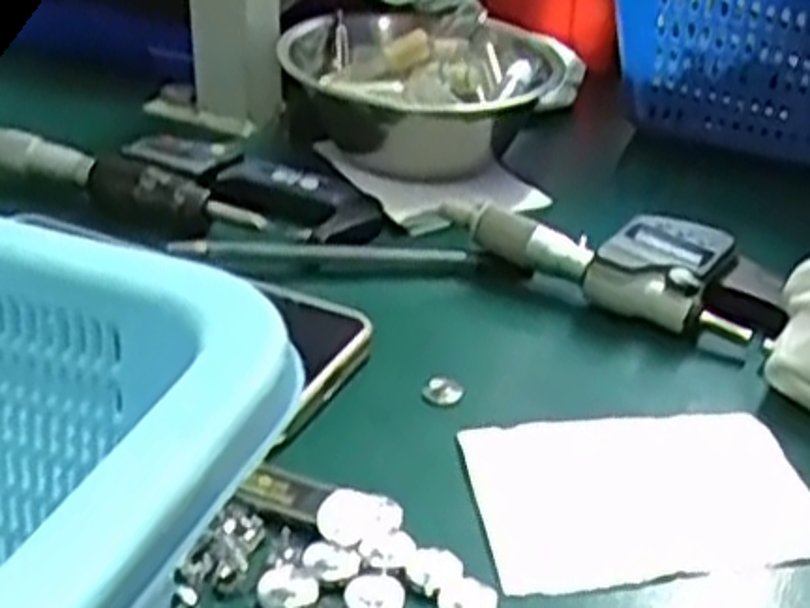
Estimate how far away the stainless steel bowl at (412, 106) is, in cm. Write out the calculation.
Edges: (277, 60), (584, 71)
Actual size ≈ 14.7 cm
Apparent size = sqrt((584 - 277)^2 + (71 - 60)^2) = 307 px
Focal length ≈ 1180 px
Depth = focal length * actual size / apparent size = 1180 * 14.7 / 307 = 56.5 cm
